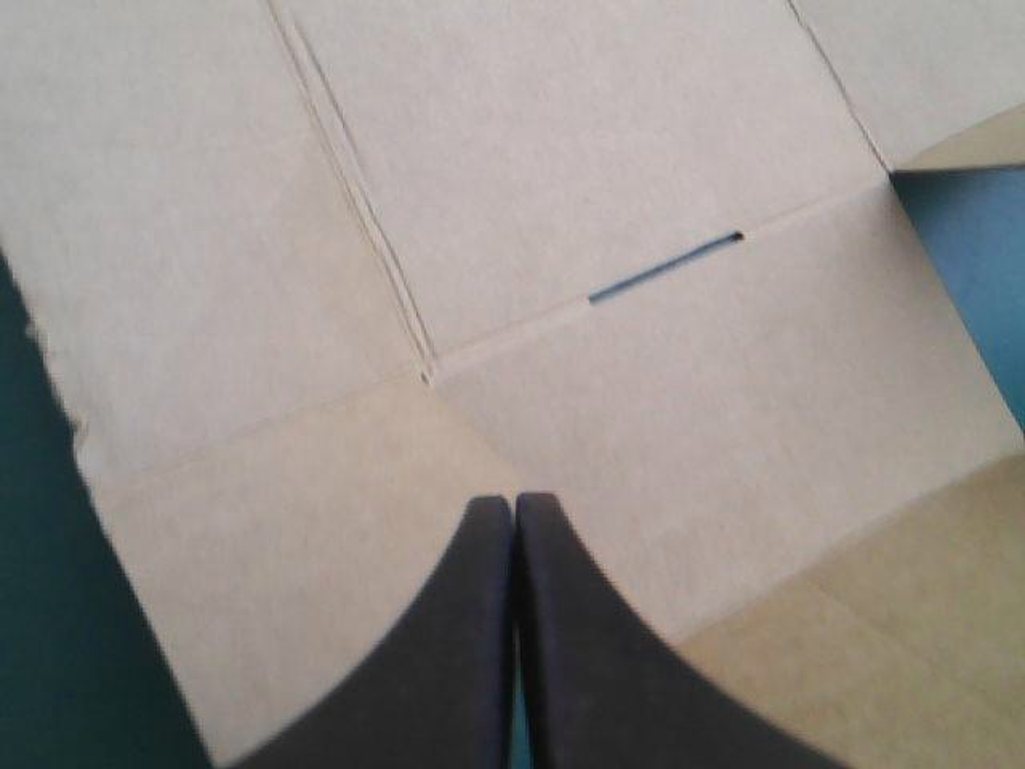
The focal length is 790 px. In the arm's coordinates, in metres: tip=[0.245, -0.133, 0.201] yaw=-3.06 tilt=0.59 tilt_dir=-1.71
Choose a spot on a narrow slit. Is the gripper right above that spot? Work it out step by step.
Narrow slit: pixel (667, 266)
Going straight down, the gripper lands at: (452, 534)
Offset right in the picture: about 0.077 m
Offset up in the picture: about 0.089 m
Picture right, in the arm's axes = (cos(yaw), sin(yaw)) = (cos(-3.06), sin(-3.06)) = (-0.997, -0.082)
Picture up, in the arm's axes = (-sin(yaw), cos(yaw)) = (0.082, -0.997)
Move = offset right * picture right + offset up * picture up = 0.077 * (-0.997, -0.082) + 0.089 * (0.082, -0.997) = (-0.069, -0.095) m
New position = tip + move = (0.245, -0.133) + (-0.069, -0.095) = (0.176, -0.228) m
Distance to move = sqrt((-0.069)^2 + (-0.095)^2) = 0.117 m
Lined up (within 0.02 m)? 0.117 >= 0.02, so no
